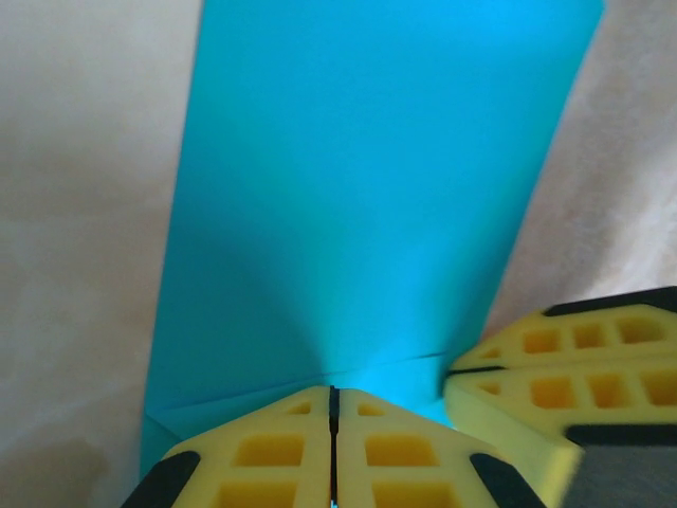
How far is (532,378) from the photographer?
0.108 meters

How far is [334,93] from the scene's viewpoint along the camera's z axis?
0.247ft

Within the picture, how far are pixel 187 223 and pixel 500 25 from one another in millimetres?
83

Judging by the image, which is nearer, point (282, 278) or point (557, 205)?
point (282, 278)

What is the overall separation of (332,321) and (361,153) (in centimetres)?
3.6

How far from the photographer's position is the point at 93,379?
6.6cm

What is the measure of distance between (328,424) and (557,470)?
0.058 m

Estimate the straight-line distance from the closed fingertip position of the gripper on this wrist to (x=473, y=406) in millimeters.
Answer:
43

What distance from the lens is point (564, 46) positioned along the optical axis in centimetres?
11.2

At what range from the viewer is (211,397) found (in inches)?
3.13

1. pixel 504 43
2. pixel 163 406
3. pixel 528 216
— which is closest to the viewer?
pixel 163 406

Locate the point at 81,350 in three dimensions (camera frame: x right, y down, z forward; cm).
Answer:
(-3.8, 1.4, 6.3)

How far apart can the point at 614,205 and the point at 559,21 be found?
8.8 cm

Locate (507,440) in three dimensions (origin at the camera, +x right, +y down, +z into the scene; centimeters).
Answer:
(4.4, 4.6, 10.4)

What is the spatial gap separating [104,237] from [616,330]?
124 millimetres

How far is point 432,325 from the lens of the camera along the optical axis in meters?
0.115

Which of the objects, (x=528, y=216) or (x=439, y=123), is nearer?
(x=439, y=123)

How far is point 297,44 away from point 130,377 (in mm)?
62

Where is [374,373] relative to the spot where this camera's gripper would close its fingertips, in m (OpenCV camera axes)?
(0.010, -0.005, 0.013)

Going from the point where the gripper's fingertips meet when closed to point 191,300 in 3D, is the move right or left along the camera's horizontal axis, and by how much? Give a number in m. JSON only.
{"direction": "left", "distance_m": 0.025}

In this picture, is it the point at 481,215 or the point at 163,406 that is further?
the point at 481,215

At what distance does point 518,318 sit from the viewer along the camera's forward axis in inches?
5.69

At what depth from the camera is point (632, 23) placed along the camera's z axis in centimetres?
12.9

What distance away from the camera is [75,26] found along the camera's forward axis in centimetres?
5.1

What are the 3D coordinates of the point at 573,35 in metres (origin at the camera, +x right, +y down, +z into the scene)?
(0.067, -0.061, 0.113)

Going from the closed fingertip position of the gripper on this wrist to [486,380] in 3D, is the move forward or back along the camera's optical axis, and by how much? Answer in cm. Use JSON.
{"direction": "forward", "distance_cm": 2.1}

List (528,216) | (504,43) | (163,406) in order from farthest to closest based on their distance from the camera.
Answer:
(528,216)
(504,43)
(163,406)
